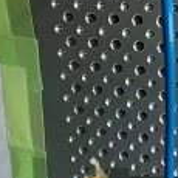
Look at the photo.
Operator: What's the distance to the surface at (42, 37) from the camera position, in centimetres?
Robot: 41.1
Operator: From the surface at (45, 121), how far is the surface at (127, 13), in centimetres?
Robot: 13.3
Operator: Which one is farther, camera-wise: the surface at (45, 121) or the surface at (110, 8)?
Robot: surface at (45, 121)
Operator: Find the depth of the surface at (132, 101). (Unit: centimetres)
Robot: 39.1
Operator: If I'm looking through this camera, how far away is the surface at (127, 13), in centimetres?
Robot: 36.8
